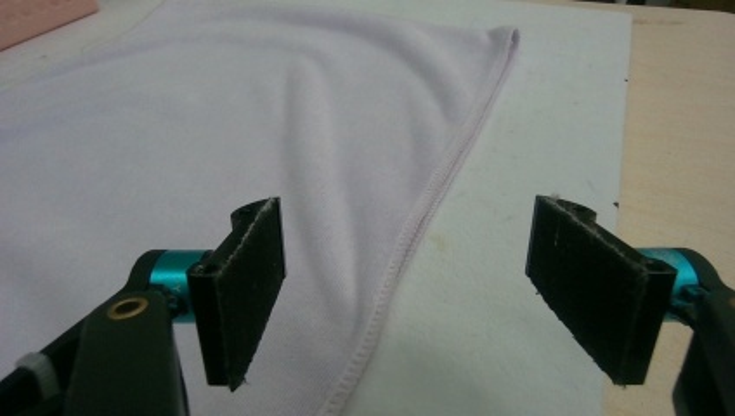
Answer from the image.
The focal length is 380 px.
Does the gap between the lens and point (378, 214) exceed 5 inches?

yes

Would point (141, 163) be farther from the viewpoint than point (300, 245)?

yes

Camera-to-point (539, 49) range? Round it. Spell it out.

twelve inches

